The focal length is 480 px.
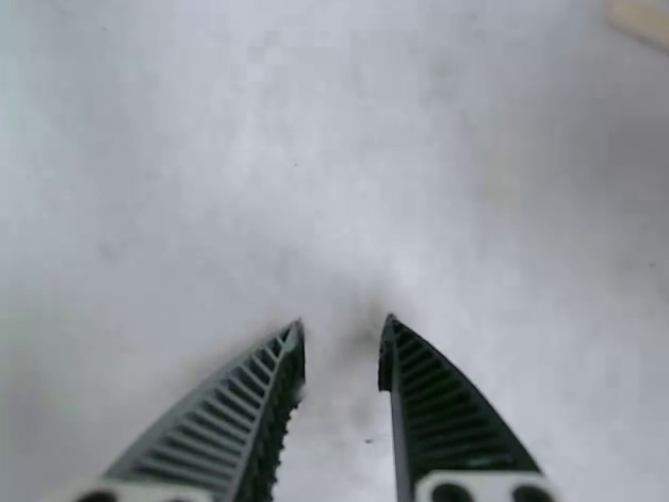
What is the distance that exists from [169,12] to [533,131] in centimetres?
10.7

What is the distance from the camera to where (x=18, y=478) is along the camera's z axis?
0.530 feet

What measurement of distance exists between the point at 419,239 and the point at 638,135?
61mm

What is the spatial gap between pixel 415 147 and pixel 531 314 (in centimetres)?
5.6

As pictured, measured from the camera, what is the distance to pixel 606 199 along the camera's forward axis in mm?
127

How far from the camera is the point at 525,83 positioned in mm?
127

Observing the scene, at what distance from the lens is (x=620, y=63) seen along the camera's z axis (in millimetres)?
120

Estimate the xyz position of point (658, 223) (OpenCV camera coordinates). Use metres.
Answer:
(0.084, -0.007, 0.125)

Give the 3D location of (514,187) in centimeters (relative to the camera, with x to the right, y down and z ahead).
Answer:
(4.8, -1.7, 13.1)

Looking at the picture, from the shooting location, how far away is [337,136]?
0.14m

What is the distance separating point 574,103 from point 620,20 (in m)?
0.02

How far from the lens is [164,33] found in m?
0.14

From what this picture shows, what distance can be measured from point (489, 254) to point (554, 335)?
2.8 cm

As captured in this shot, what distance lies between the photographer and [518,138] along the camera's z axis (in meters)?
0.13

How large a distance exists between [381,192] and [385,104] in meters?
0.02

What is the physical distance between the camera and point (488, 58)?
128 mm

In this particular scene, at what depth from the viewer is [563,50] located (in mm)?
124

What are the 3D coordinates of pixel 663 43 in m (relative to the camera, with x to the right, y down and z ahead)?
(0.080, -0.050, 0.117)
